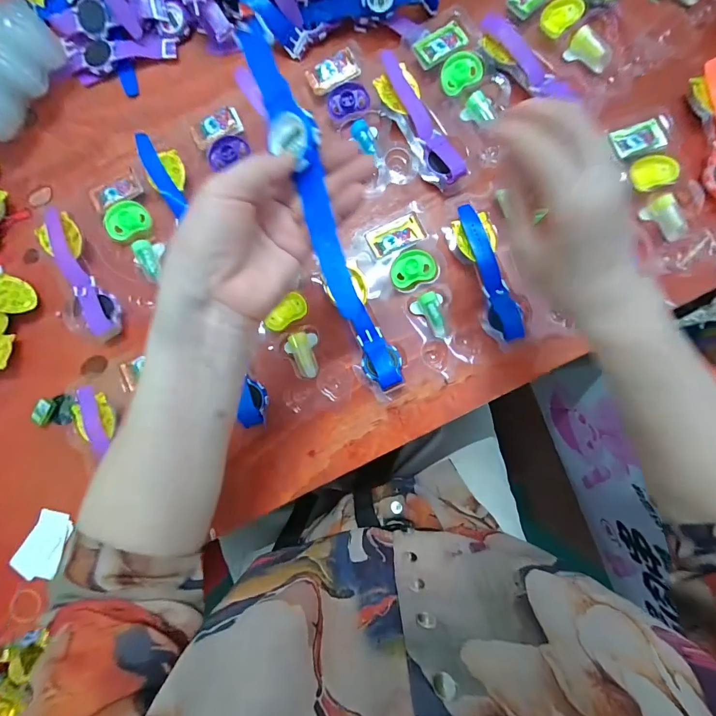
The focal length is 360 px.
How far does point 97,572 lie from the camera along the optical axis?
230 millimetres

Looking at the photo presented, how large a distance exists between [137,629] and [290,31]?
548mm

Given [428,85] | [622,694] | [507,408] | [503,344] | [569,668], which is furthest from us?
[507,408]

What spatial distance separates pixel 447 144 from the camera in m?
0.376

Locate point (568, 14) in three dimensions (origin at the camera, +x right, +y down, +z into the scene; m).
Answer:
(0.230, -0.376, 0.398)

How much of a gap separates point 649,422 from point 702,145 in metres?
0.323

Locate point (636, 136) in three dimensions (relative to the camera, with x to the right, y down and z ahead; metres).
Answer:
(0.294, -0.234, 0.384)

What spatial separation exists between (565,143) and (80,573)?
0.394m

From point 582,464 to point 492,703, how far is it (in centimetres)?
51.8

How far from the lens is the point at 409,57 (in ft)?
1.299

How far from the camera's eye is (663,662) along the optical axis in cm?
19.2

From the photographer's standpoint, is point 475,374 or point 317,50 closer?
point 475,374

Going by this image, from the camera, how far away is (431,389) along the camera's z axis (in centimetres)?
37.5

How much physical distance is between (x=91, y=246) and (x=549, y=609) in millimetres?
513

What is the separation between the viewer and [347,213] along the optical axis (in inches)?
9.40

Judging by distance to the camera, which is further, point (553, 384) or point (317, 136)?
point (553, 384)

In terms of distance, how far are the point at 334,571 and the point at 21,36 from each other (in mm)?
600

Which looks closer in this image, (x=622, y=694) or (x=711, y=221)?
(x=622, y=694)

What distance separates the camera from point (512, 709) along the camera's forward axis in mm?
193

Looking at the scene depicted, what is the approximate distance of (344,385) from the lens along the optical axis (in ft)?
1.253

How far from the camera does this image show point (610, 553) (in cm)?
61.5

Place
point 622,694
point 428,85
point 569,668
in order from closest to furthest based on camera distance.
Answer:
point 622,694, point 569,668, point 428,85

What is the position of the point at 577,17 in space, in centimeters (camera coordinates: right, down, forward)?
(24.0, -37.3, 39.8)
